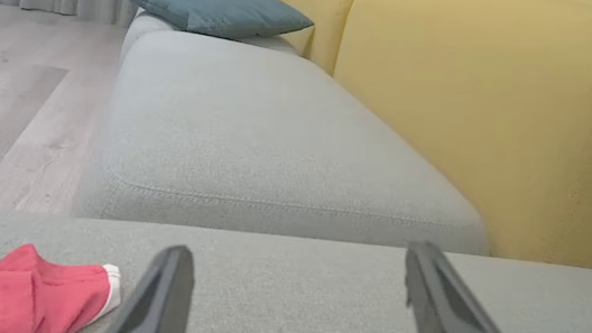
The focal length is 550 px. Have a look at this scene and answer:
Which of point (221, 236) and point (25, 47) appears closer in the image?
point (221, 236)

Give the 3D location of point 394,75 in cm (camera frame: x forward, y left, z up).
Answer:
(128.3, -22.7, 20.8)

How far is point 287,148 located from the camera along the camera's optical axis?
77.7 centimetres

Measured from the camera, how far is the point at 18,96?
187.2cm

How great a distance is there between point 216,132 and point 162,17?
114.8 cm

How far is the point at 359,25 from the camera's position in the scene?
1573mm

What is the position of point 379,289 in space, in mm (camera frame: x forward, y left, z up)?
(437, -68, -100)

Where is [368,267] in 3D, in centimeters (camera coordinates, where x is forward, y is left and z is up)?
(47.3, -6.3, -8.8)

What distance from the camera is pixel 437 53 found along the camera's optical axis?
3.611 feet

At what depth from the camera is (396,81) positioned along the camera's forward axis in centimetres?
126.4

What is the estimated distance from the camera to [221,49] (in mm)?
1410

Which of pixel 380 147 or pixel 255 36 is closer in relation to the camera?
pixel 380 147

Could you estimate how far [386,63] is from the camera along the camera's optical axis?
1.33 meters

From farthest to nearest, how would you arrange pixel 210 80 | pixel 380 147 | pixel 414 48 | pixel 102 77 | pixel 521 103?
pixel 102 77 → pixel 414 48 → pixel 210 80 → pixel 380 147 → pixel 521 103

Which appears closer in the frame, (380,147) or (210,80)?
(380,147)

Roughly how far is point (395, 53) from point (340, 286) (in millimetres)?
969

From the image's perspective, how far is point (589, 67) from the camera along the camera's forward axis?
2.349ft

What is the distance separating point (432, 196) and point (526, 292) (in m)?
0.30

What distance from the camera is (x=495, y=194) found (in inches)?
33.20

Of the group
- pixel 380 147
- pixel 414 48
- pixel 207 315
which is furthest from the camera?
pixel 414 48

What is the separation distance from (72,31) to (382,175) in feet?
9.20

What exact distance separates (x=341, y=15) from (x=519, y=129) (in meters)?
1.05

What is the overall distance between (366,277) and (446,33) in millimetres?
757
